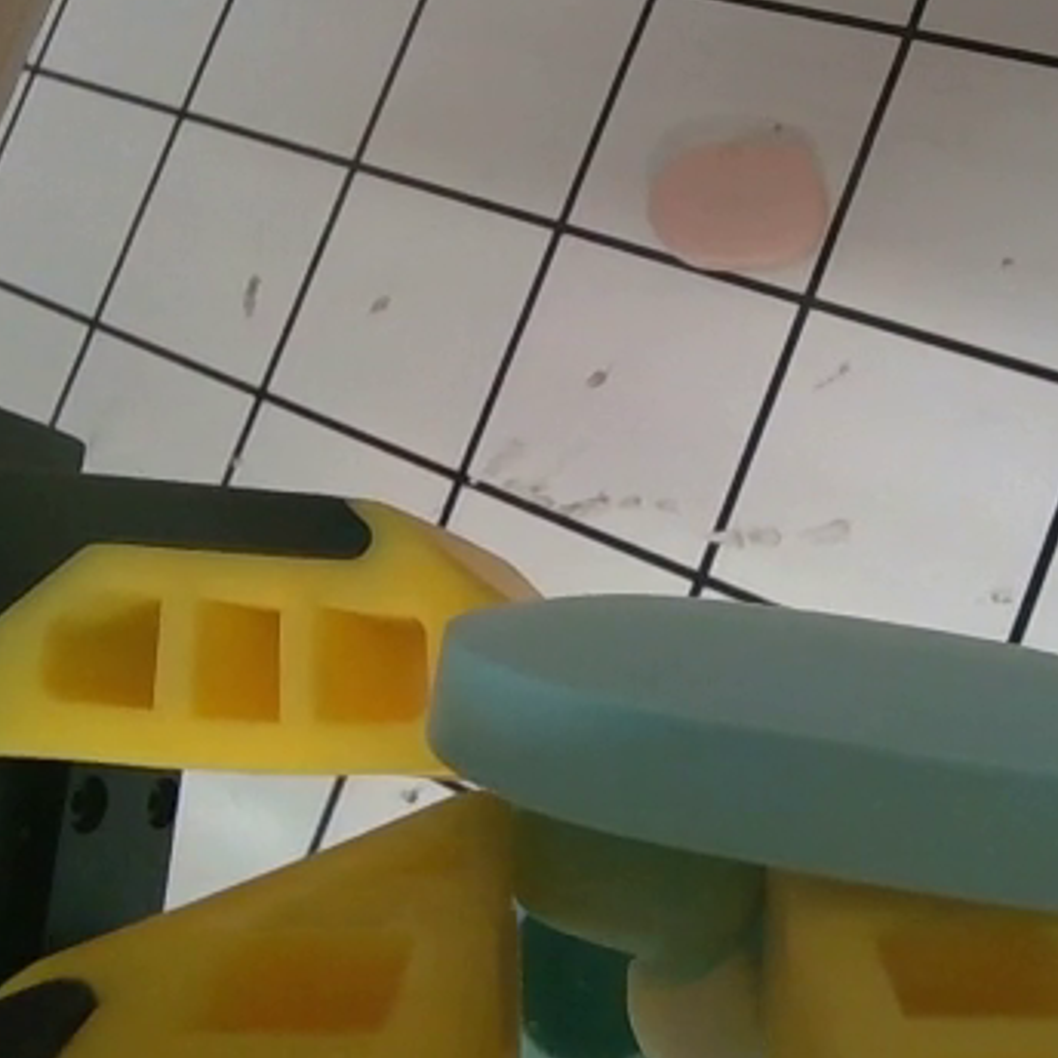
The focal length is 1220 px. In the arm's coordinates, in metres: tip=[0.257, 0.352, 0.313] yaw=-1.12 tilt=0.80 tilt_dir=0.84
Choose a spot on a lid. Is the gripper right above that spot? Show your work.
Lid: pixel (862, 748)
Spot straight below the gripper: (641, 854)
Offset right in the picture ≈ 0.021 m
Offset up in the picture ≈ 0.009 m
Picture right, in the arm's axes = (cos(yaw), sin(yaw)) = (cos(-1.12), sin(-1.12)) = (0.436, -0.900)
Picture up, in the arm's axes = (-sin(yaw), cos(yaw)) = (0.900, 0.436)
Move = offset right * picture right + offset up * picture up = 0.021 * (0.436, -0.900) + 0.009 * (0.900, 0.436) = (0.017, -0.015) m
New position = tip + move = (0.257, 0.352) + (0.017, -0.015) = (0.274, 0.337) m
Distance to move = sqrt(0.017^2 + (-0.015)^2) = 0.023 m
Lined up (within 0.02 m)? 0.023 >= 0.02, so no
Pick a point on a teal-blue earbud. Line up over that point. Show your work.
Teal-blue earbud: pixel (662, 918)
Spot straight below the gripper: (641, 854)
Offset right in the picture ≈ 0.004 m
Offset up in the picture ≈ -0.003 m
Picture right, in the arm's axes = (cos(yaw), sin(yaw)) = (cos(-1.12), sin(-1.12)) = (0.436, -0.900)
Picture up, in the arm's axes = (-sin(yaw), cos(yaw)) = (0.900, 0.436)
Move = offset right * picture right + offset up * picture up = 0.004 * (0.436, -0.900) + (-0.003) * (0.900, 0.436) = (-0.001, -0.005) m
New position = tip + move = (0.257, 0.352) + (-0.001, -0.005) = (0.256, 0.347) m
Distance to move = sqrt((-0.001)^2 + (-0.005)^2) = 0.005 m
Lined up before the move (within 0.02 m)? 0.005 < 0.02, so yes
